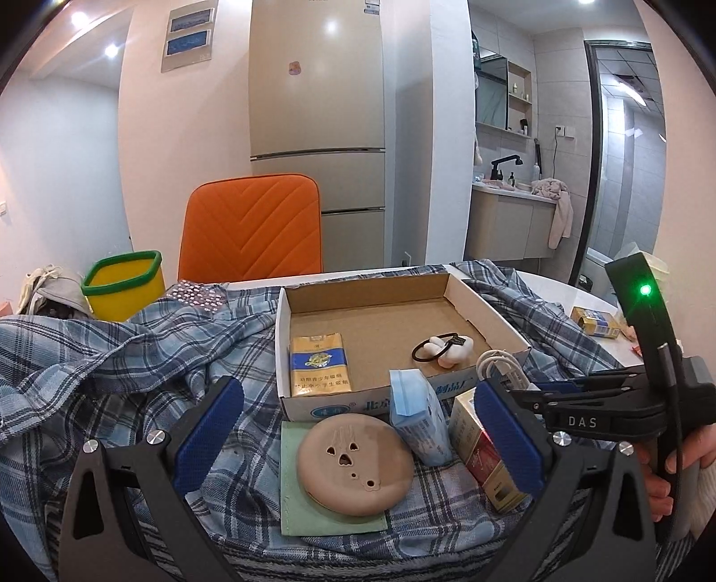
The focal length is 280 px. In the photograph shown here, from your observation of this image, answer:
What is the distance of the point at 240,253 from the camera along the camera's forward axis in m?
0.535

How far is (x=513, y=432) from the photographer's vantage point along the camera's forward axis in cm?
7.2

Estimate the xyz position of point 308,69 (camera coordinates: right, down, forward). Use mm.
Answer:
(-177, -848, 744)

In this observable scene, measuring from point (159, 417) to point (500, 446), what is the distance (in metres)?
0.257

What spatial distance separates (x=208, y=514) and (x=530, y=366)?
1.097ft

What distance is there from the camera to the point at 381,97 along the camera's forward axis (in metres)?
0.859

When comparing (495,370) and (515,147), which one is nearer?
(495,370)

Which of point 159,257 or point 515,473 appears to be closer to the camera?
point 515,473

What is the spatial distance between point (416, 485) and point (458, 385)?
0.099 m

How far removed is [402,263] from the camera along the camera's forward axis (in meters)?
1.597

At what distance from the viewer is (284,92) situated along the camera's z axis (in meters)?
0.771

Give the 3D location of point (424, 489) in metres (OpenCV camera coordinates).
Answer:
(0.049, 0.138, 0.160)

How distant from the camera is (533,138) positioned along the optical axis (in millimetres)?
1521

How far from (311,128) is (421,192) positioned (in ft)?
2.080

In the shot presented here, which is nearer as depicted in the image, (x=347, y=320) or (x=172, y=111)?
(x=347, y=320)

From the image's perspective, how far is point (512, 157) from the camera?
55.72 inches

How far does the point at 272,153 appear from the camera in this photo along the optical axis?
87.9 centimetres
